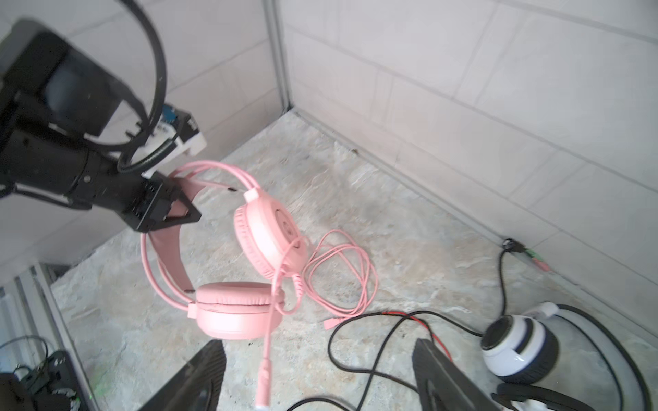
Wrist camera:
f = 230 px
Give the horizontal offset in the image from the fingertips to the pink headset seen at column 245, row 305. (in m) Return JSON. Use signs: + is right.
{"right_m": -0.072}
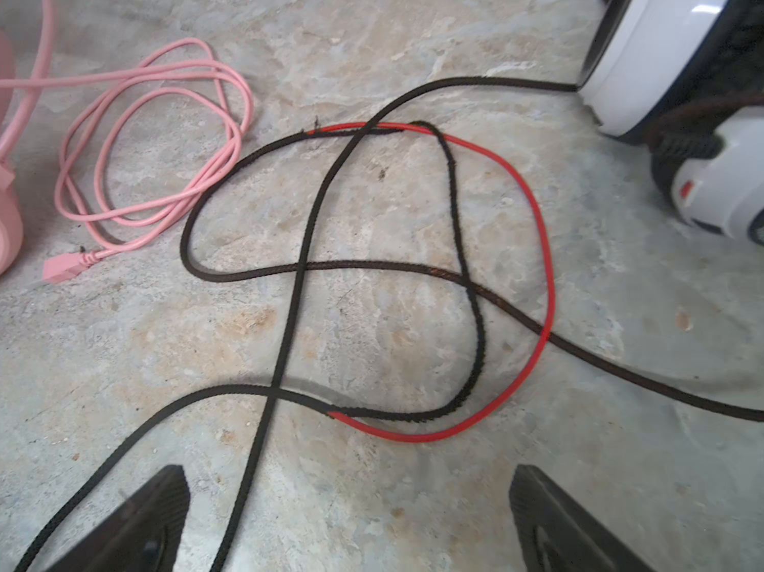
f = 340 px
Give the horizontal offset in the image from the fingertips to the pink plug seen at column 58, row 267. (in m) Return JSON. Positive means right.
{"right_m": -0.187}
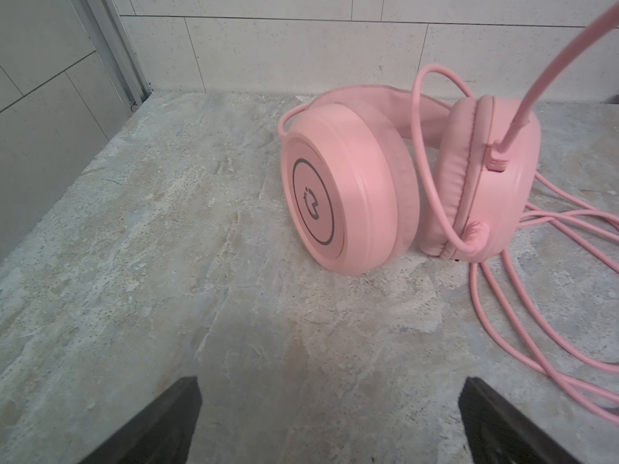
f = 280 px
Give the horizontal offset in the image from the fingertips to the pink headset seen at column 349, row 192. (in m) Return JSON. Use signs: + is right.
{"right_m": 0.012}
